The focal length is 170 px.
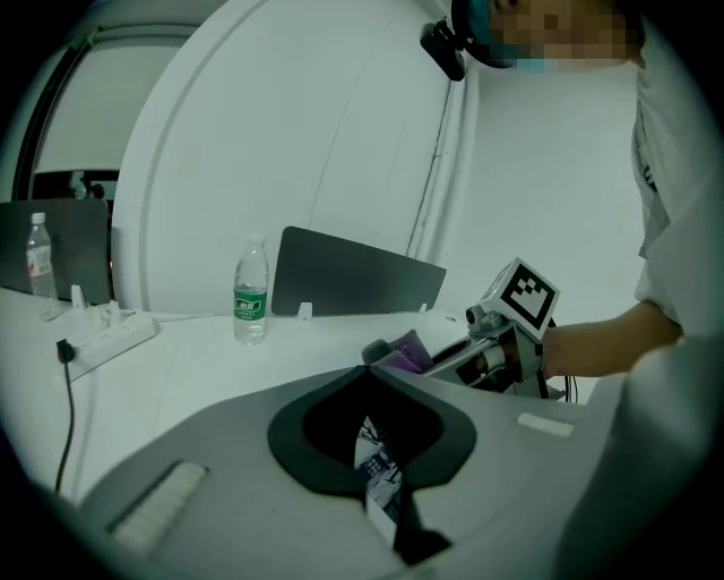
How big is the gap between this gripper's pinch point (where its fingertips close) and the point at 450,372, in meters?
0.086

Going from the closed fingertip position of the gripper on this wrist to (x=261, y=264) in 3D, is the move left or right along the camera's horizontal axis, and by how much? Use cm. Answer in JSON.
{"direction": "left", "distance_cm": 20.2}

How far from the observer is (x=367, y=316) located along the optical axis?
25.28 inches

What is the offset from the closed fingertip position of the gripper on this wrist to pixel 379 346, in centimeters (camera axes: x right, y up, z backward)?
(0.8, -1.6, -8.1)

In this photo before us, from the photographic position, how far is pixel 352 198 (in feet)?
1.850

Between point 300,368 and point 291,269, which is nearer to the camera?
point 300,368

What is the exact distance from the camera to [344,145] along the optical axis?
0.473 metres

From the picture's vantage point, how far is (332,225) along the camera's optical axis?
55.7 cm

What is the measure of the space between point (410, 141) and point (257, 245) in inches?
30.41

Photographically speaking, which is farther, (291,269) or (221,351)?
(291,269)

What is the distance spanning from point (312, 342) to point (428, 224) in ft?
2.225

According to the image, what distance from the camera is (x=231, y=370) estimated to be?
0.231 m

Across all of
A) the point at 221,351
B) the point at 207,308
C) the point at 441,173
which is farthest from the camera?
the point at 441,173

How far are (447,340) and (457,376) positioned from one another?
1.763 ft

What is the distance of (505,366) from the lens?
134mm

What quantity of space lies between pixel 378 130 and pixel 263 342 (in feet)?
2.585

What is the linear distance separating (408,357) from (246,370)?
27.4cm

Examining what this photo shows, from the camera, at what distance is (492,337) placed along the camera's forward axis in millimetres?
140

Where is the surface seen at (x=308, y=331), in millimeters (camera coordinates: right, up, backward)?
(-152, -120, -434)

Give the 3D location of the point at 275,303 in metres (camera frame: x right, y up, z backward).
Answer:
(-0.233, -0.043, -0.411)

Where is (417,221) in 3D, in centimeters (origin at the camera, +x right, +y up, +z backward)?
(25.9, 32.0, -79.0)

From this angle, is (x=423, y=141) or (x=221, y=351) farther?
(x=423, y=141)

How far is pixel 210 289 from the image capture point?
15.19 inches

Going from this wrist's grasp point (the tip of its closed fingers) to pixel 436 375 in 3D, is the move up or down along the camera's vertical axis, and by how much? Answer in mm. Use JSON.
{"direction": "down", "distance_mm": 33}

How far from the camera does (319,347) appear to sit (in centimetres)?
38.2

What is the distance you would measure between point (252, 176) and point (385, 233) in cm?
52.6

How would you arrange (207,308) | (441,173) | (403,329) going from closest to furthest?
1. (207,308)
2. (403,329)
3. (441,173)
